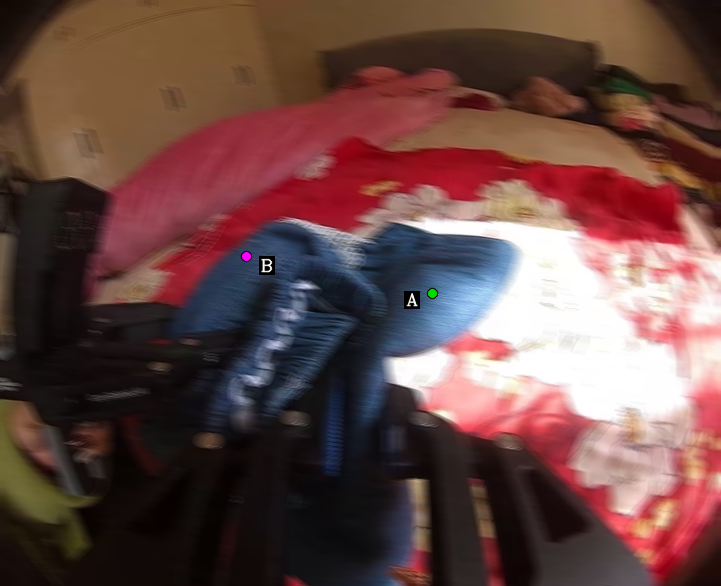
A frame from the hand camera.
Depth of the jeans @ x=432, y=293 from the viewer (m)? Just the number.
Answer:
0.138
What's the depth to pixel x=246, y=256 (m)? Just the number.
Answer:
0.157
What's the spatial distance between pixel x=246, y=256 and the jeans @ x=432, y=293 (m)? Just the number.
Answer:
0.110
